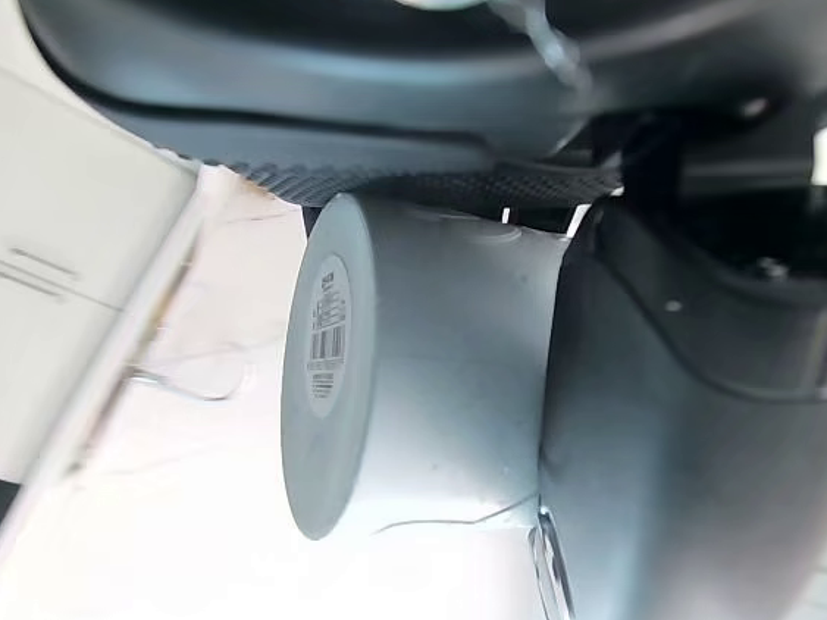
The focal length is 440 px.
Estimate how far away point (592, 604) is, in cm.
6.5
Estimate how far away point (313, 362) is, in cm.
8.3
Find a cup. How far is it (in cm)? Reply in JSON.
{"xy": [416, 369], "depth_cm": 6.6}
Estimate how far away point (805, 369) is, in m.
0.045
